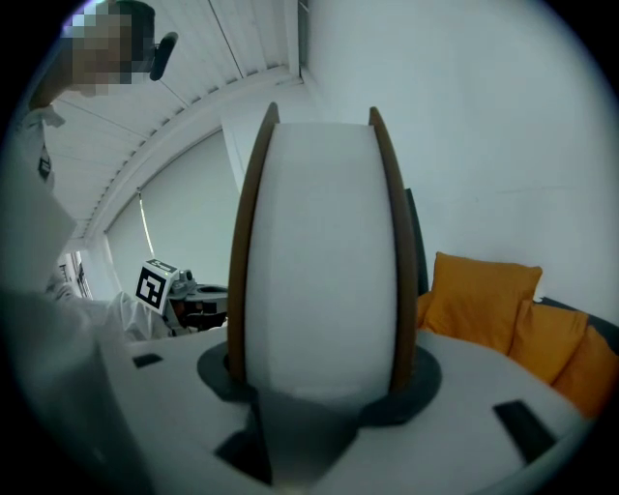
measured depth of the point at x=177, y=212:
138.1 centimetres
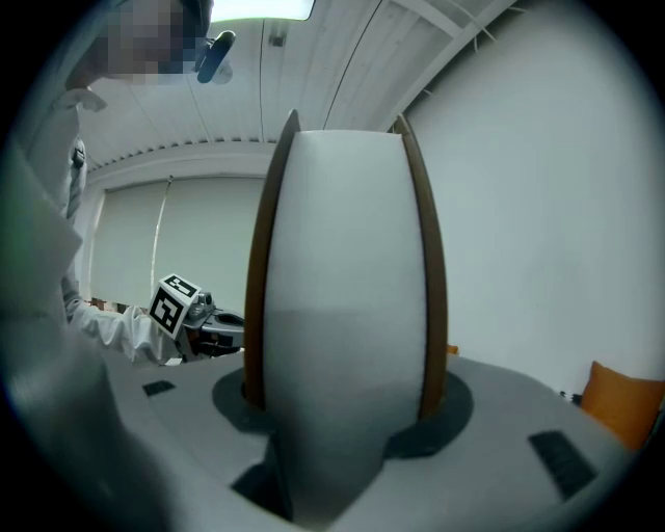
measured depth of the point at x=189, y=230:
148.6 centimetres
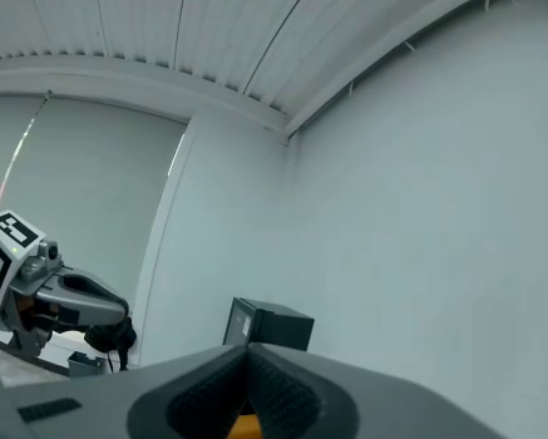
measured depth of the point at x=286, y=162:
189.7 centimetres
